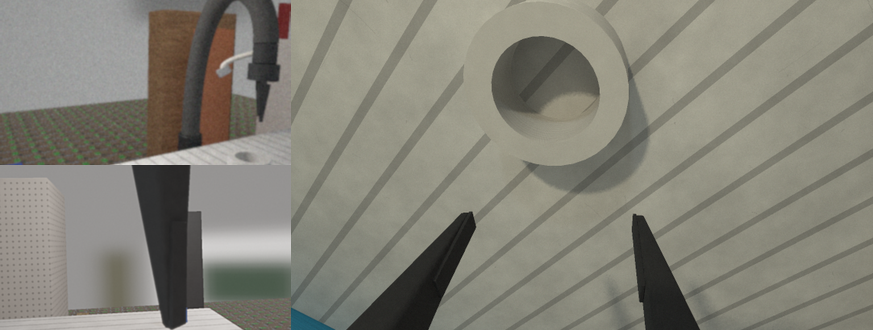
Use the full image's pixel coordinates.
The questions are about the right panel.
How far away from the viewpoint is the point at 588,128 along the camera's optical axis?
241 mm

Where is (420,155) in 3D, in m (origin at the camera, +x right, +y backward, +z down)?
(-0.157, -0.327, -0.010)

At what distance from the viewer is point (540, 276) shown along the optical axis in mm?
399

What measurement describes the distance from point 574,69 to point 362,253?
35.1 centimetres

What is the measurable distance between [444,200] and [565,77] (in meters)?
0.188

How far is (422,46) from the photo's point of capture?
0.273m

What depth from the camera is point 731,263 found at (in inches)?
14.04

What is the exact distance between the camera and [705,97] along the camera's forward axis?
26.8 cm

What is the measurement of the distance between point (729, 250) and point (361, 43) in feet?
1.291

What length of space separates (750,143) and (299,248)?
1.728 feet

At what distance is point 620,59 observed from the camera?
21.4 centimetres

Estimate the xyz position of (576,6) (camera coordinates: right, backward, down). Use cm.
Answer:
(-0.3, -21.2, -10.0)

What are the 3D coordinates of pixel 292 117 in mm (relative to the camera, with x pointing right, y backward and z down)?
(-273, -321, -45)

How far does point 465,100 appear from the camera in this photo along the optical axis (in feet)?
0.961

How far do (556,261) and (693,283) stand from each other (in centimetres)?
16.0

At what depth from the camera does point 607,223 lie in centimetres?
34.6

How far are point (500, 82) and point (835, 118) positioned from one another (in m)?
0.269

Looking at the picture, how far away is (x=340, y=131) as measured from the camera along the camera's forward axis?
1.063 ft
